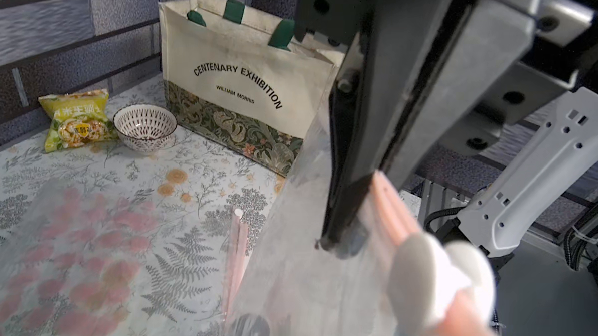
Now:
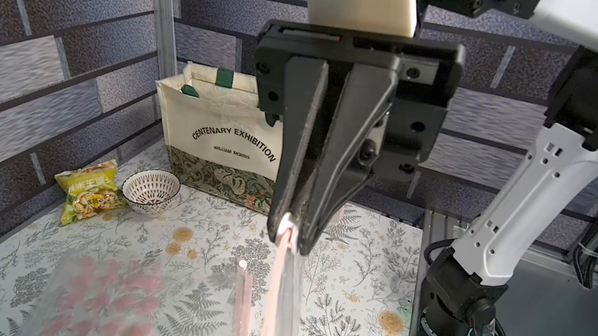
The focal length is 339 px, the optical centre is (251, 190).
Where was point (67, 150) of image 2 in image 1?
[53, 72]
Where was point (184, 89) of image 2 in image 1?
[190, 15]
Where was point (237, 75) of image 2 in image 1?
[248, 10]
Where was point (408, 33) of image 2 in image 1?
moved
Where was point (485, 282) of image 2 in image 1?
[492, 254]
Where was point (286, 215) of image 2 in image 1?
moved
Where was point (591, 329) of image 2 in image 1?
[573, 309]
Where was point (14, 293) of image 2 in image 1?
out of view
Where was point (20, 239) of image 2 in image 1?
out of view
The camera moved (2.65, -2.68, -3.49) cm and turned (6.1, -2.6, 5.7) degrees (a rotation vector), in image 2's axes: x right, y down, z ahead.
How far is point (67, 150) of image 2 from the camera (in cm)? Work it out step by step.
Match in image 1: (53, 72)
Lens distortion: small, but non-square pixels can throw off triangulation
Depth by eye ≈ 74.0 cm
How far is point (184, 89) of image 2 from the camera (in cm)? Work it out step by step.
Match in image 1: (190, 15)
Lens distortion: small, but non-square pixels can throw off triangulation
Depth by eye ≈ 64.3 cm
